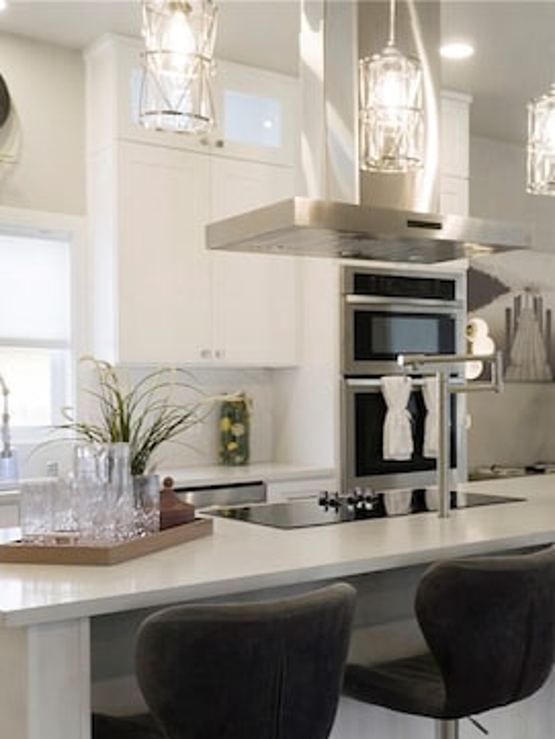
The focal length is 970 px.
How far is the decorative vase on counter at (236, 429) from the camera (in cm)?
499.2
